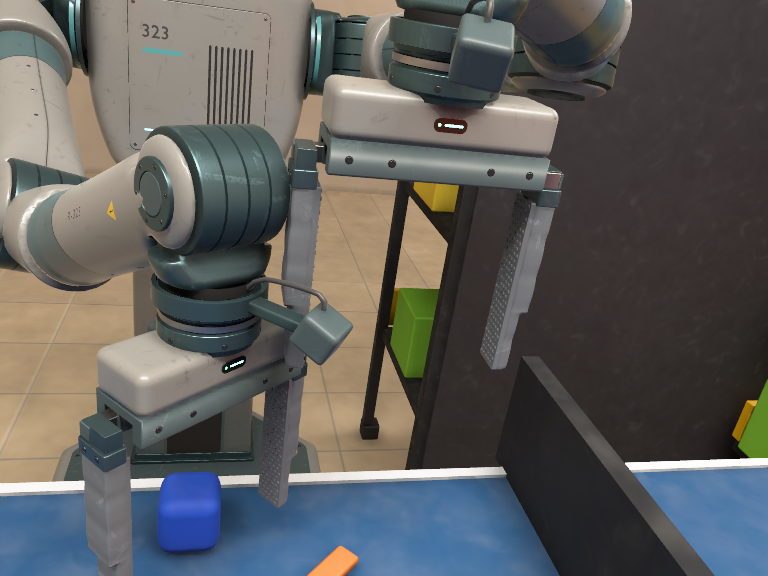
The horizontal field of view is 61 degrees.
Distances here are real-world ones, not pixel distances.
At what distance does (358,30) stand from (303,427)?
1336 mm

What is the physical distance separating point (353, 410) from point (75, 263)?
5.547 feet

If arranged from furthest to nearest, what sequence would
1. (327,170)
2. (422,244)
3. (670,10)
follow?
1. (422,244)
2. (670,10)
3. (327,170)

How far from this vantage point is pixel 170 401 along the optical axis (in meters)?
0.376

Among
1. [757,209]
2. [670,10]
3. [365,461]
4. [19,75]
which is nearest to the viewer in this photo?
[19,75]

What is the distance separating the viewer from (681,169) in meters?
1.295

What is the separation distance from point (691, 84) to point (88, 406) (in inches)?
69.92

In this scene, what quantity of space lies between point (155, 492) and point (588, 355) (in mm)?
1072

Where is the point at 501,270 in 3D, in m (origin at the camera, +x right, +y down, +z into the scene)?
(0.079, -0.012, 0.439)

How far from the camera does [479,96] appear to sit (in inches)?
13.67

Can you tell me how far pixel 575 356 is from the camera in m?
1.443

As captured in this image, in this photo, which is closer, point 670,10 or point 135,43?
point 135,43

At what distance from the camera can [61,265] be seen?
0.494m

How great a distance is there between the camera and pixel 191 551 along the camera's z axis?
54.5 centimetres

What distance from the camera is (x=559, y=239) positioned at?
1.306m

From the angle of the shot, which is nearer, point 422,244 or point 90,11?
point 90,11

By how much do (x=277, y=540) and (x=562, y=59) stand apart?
46.9 centimetres

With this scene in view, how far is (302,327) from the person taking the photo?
1.179 feet

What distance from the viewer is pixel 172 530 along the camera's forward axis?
1.736 ft

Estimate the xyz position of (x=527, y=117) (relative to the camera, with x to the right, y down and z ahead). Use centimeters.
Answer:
(8.0, -9.5, 36.4)

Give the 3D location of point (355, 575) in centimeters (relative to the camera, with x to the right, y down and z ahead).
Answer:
(-2.4, 24.2, 55.3)

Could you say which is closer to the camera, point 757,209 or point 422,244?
point 757,209

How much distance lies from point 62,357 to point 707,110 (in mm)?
1986
